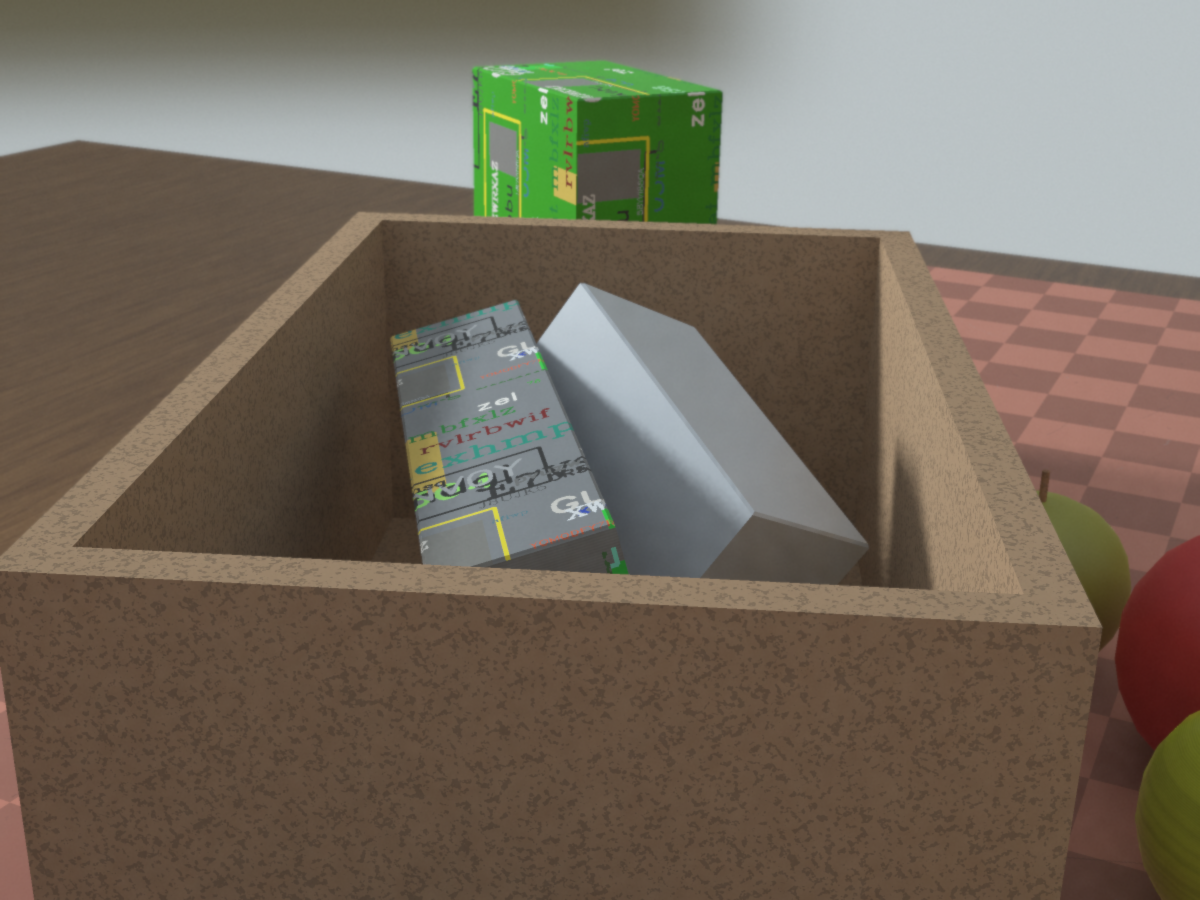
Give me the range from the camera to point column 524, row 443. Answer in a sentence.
In this image, the depth of point column 524, row 443 is roughly 15.2 inches.
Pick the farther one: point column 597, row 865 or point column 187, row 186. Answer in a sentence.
When point column 597, row 865 and point column 187, row 186 are compared by camera distance, the farther is point column 187, row 186.
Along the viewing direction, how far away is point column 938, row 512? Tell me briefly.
Point column 938, row 512 sits 14.8 inches from the camera.
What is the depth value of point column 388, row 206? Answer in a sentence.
In camera coordinates, point column 388, row 206 has a depth of 206.5 inches.
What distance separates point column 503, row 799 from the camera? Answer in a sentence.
Point column 503, row 799 lies at roughly 11.2 inches from the camera.
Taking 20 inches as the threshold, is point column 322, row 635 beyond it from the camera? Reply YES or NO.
NO
